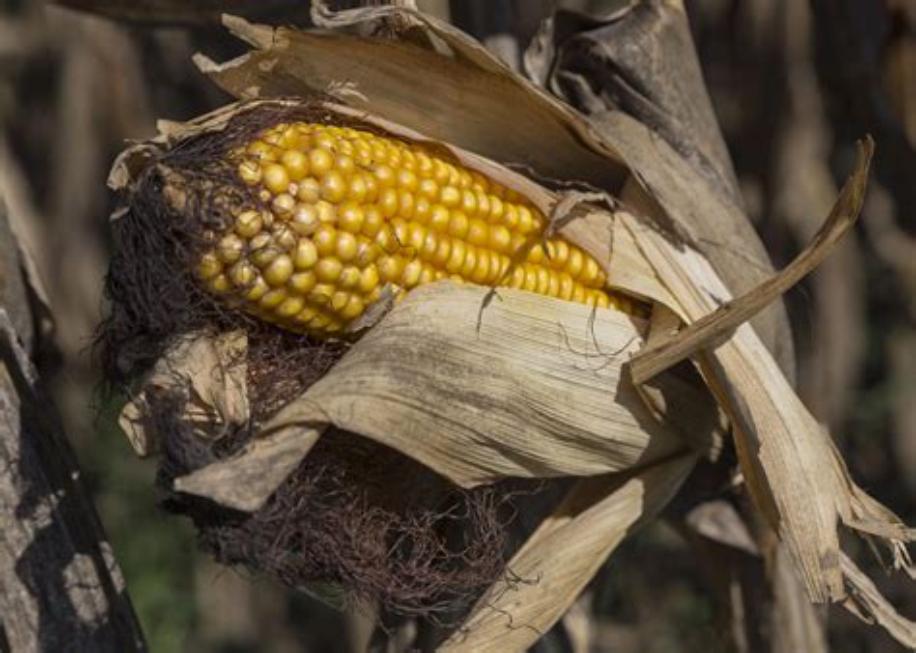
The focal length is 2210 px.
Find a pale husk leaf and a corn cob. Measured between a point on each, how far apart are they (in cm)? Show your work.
Pale husk leaf: at (499, 387), depth: about 64.2 cm
Corn cob: at (375, 232), depth: about 61.8 cm
Offset across the image: about 5.6 cm
Depth offset = 64.2 - 61.8 = 2.4 cm
Distance = sqrt(offset across the image^2 + depth offset^2) = sqrt(5.6^2 + 2.4^2) = 6.1 cm
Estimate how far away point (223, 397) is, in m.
0.623
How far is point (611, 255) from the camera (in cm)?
67.7
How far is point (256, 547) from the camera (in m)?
0.619
